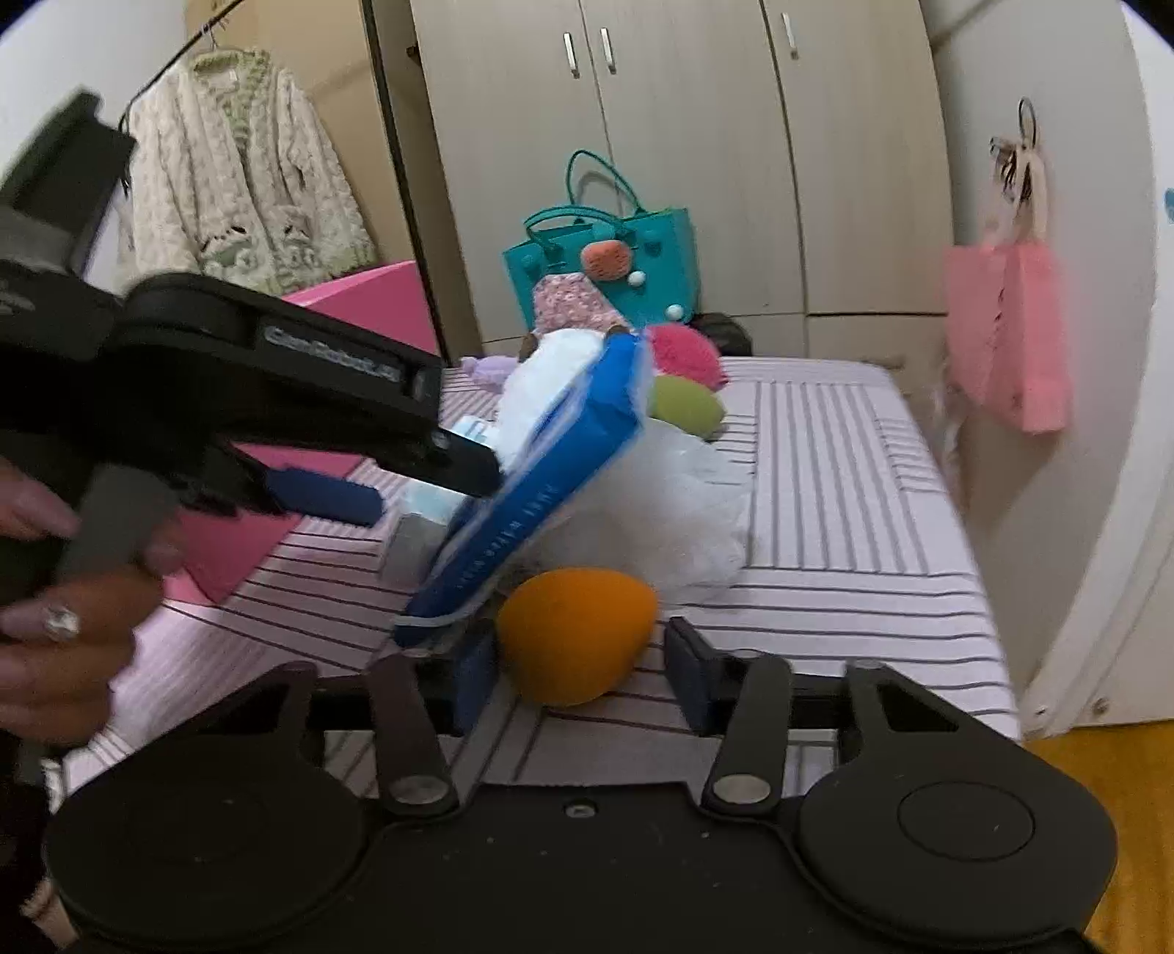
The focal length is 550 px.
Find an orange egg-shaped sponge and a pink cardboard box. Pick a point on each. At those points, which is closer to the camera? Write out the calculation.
Orange egg-shaped sponge: pixel (572, 630), depth ≈ 14.0 cm
Pink cardboard box: pixel (385, 299), depth ≈ 34.7 cm
Compare the depths: 14.0 < 34.7
Answer: orange egg-shaped sponge
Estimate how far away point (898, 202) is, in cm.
80.5
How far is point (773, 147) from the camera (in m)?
0.81
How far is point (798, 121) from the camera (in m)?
0.77
